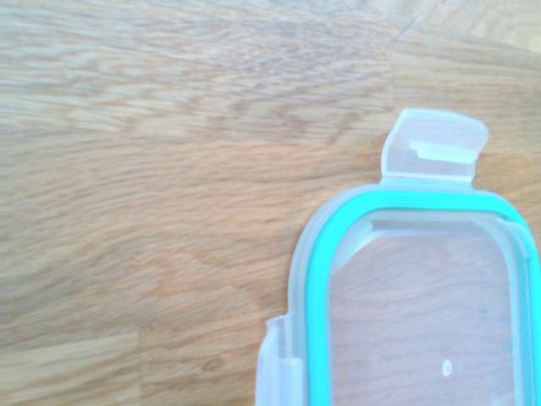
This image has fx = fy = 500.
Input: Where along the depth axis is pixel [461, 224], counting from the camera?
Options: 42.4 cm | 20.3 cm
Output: 20.3 cm
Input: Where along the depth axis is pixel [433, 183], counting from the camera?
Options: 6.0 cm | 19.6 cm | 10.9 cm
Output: 19.6 cm
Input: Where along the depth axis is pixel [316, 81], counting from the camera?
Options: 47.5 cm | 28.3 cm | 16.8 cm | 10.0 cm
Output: 16.8 cm
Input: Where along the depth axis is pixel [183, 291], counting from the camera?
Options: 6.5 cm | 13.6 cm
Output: 13.6 cm
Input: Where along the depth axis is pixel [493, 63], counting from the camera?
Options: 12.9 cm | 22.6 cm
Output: 22.6 cm
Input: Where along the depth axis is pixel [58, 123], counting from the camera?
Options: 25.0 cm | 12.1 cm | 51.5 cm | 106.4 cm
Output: 12.1 cm
